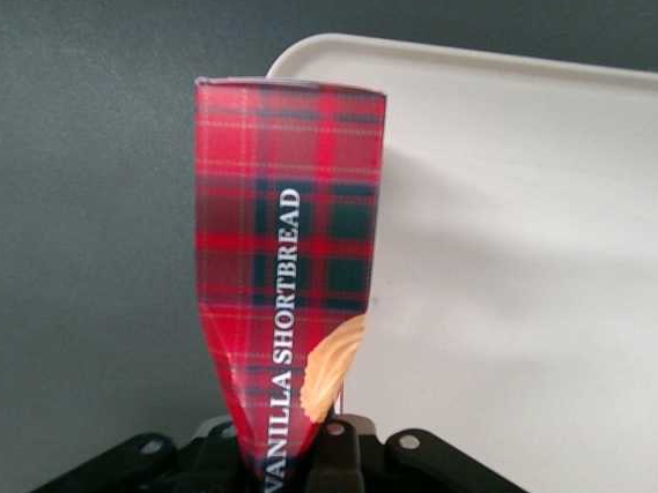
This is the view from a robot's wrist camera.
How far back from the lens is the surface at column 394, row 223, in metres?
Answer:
around 0.228 metres
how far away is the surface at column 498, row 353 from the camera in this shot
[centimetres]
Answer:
around 24.1 centimetres
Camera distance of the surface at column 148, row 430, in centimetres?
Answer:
around 24.6 centimetres
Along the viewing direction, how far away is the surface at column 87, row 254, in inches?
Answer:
around 9.0 inches
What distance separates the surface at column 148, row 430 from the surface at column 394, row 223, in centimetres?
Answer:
around 17.6 centimetres
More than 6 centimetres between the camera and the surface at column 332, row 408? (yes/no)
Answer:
yes
